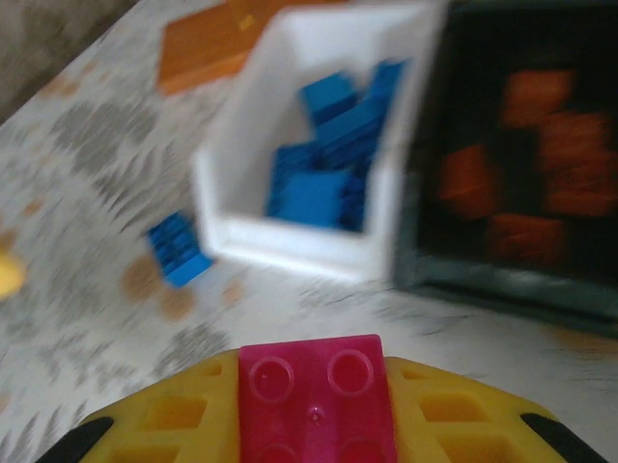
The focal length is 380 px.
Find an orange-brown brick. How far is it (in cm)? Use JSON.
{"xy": [468, 187], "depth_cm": 21.2}
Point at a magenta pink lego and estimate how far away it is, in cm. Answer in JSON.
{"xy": [314, 399], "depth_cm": 7.4}
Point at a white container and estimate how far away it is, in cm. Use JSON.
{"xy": [312, 42], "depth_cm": 28.4}
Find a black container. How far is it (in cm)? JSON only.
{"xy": [496, 39], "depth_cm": 23.7}
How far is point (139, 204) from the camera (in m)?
0.331
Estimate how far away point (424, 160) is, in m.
0.181
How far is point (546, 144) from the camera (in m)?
0.232
